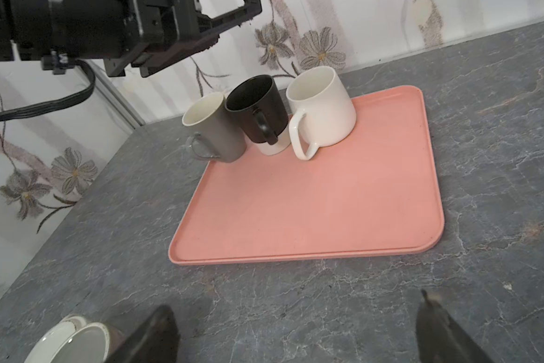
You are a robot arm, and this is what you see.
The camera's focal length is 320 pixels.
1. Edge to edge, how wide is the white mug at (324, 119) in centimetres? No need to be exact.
10 centimetres
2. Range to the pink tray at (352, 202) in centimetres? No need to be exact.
40 centimetres
